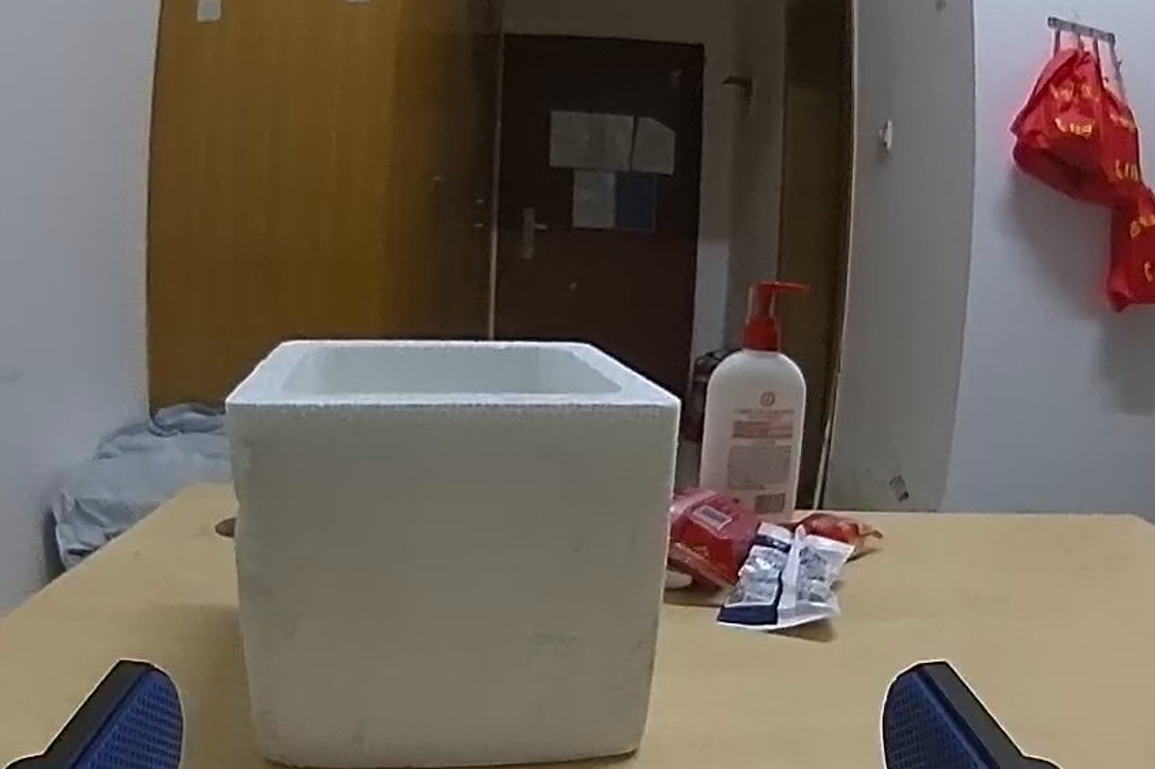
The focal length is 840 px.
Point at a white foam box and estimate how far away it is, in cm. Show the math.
Location: (452, 517)
Edge pixels: (236, 553), (665, 553)
Apparent size = 665 − 236 = 429 px
Physical size ≈ 17.0 cm
Depth = focal length × physical size ÷ apparent size = 840 × 17.0 ÷ 429 = 33.3 cm
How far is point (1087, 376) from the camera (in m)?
1.662
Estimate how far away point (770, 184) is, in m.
3.320
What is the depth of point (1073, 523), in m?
0.682
